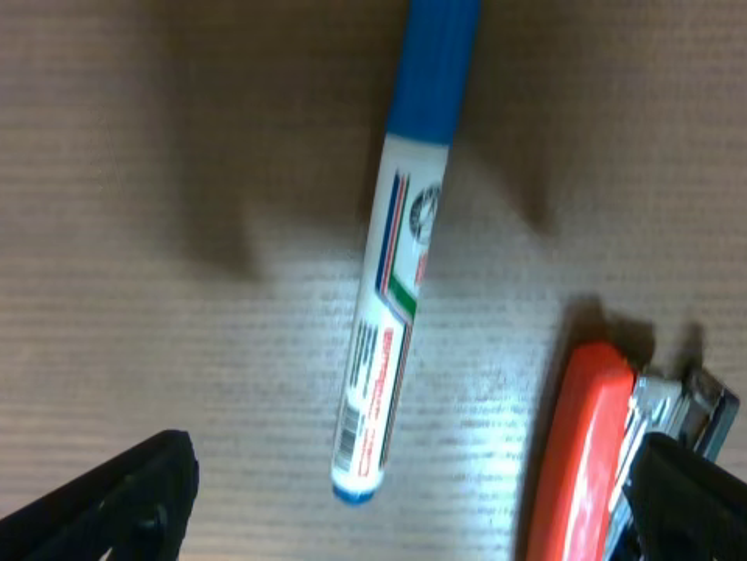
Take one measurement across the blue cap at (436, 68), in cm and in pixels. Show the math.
True span ≈ 1.4 cm
Edge pixels: (401, 61), (465, 74)
Span in the image = √((465 − 401)² + (74 − 61)²) = 65 px
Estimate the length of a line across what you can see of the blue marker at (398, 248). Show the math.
True span ≈ 1.4 cm
Edge pixels: (367, 243), (425, 254)
Span in the image = √((425 − 367)² + (254 − 243)²) = 59 px
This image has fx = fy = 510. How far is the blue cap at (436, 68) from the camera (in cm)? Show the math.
Distance from the camera = focal length × true span ÷ span in the image = 510 × 1.4 ÷ 65 = 11.0 cm
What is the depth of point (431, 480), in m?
0.156
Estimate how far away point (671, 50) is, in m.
0.116
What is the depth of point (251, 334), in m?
0.139
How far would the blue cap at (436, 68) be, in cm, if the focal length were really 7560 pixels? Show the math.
Distance from the camera = focal length × true span ÷ span in the image = 7560 × 1.4 ÷ 65 = 162.8 cm
